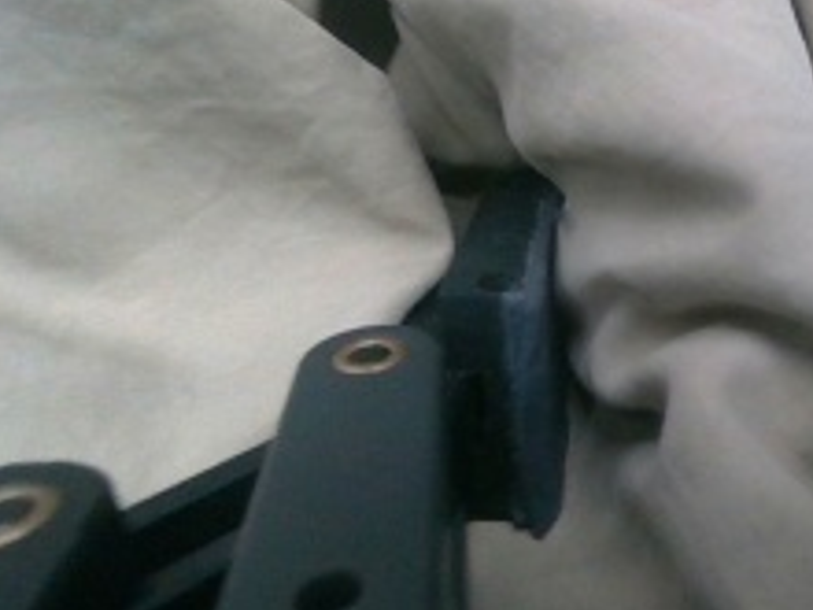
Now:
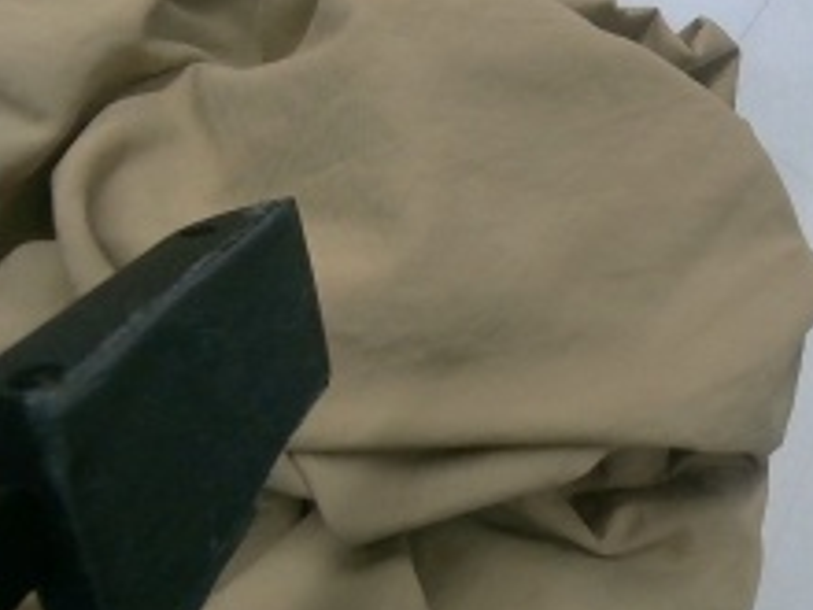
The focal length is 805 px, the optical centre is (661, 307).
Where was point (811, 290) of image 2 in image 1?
out of view
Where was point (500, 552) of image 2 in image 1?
out of view
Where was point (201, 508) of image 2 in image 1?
on the gripper
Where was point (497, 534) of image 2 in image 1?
out of view
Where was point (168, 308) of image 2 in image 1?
on the gripper
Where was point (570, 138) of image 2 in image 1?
out of view
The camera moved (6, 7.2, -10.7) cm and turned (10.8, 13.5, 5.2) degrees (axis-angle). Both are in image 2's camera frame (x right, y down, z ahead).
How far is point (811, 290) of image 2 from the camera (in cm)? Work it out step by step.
In image 1: out of view, so can't triangulate
Depth: about 18.1 cm
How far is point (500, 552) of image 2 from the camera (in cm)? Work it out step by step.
In image 1: out of view, so can't triangulate
Depth: about 16.9 cm
